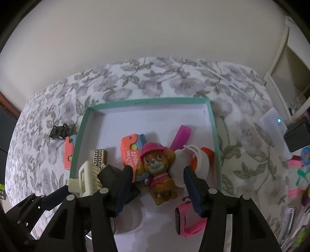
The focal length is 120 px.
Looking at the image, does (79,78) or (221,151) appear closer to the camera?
(221,151)

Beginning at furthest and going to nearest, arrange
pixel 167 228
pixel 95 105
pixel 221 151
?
pixel 95 105
pixel 221 151
pixel 167 228

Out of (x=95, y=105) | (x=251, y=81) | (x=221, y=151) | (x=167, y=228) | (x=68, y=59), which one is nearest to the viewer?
(x=167, y=228)

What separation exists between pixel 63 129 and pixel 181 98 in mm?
254

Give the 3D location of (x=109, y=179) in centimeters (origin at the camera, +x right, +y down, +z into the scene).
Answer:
(-6.0, 5.5, 13.5)

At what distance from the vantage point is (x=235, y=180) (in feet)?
0.49

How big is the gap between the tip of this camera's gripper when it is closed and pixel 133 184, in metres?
0.04

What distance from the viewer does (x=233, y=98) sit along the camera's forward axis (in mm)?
209

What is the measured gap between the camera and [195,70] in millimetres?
252

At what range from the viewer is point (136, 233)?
0.443 feet

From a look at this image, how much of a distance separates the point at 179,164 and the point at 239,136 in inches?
5.13

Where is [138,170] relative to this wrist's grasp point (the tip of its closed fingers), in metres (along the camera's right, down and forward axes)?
(-0.026, 0.007, 0.022)

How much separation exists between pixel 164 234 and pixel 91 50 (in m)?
0.51

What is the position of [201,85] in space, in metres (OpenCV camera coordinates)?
(0.098, -0.112, 0.229)

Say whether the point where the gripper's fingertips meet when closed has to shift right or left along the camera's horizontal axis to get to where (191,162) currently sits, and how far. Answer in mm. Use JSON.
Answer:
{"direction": "right", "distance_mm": 46}

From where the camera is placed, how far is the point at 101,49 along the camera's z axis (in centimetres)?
27.5

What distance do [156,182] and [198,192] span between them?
0.210ft

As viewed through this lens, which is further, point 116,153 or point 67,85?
point 67,85

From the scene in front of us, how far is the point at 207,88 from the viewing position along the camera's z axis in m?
0.22

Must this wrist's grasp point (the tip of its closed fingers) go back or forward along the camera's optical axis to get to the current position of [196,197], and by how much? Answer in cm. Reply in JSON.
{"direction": "back", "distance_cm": 5.4}

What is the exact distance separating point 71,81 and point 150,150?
16.71 inches

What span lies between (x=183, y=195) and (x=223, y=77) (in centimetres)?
27.6

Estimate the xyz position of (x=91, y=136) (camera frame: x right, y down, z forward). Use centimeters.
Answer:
(-13.0, -0.1, 20.9)

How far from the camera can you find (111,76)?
0.28 m

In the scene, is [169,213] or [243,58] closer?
[169,213]

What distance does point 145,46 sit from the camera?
10.69 inches

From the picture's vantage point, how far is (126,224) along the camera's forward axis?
0.466ft
